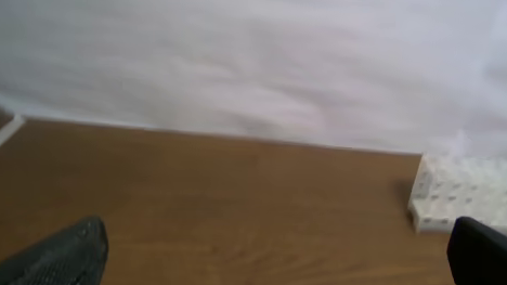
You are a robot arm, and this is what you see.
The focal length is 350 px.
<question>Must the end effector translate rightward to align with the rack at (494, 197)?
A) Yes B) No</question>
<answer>A)</answer>
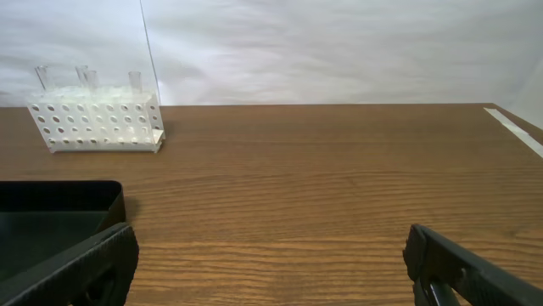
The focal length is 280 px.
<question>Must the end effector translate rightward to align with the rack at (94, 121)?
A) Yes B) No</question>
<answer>B)</answer>
